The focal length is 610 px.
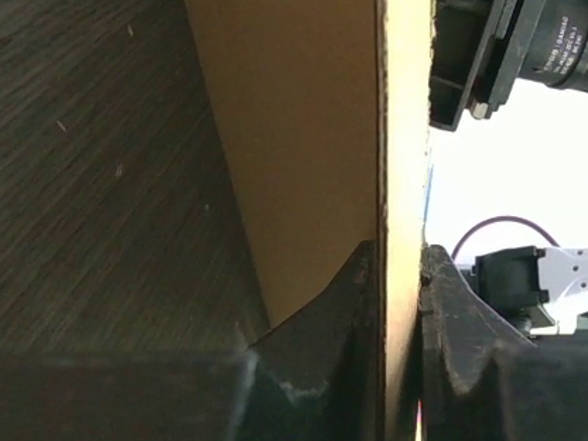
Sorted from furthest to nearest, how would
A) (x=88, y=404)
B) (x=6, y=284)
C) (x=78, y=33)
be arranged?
1. (x=78, y=33)
2. (x=6, y=284)
3. (x=88, y=404)

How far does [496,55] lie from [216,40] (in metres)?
0.148

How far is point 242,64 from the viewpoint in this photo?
20.6cm

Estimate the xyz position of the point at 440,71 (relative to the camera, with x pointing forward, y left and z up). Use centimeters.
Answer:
(29.5, -7.3, 7.5)

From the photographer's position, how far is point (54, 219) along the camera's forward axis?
0.526ft

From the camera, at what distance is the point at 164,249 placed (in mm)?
207

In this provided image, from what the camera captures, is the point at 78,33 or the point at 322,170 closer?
the point at 78,33

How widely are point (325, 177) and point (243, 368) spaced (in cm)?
16.4

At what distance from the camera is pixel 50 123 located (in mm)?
159

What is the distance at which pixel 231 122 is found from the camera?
0.232 metres

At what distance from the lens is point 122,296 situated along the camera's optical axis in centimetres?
18.6

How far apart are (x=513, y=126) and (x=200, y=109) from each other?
0.705 metres

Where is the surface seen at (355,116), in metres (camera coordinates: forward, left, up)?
(0.176, -0.018, 0.030)

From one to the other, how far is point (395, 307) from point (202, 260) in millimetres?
152

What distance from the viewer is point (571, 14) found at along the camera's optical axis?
0.283m

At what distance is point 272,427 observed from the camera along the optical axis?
4.5 cm

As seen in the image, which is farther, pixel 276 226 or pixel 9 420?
pixel 276 226

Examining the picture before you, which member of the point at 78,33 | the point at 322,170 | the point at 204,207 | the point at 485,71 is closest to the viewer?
the point at 78,33

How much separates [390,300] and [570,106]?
2.675ft

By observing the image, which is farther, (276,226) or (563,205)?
(563,205)

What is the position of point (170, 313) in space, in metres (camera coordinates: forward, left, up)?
(0.211, 0.039, -0.030)

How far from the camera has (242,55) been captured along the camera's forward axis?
0.668 ft

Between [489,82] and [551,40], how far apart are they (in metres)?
0.038
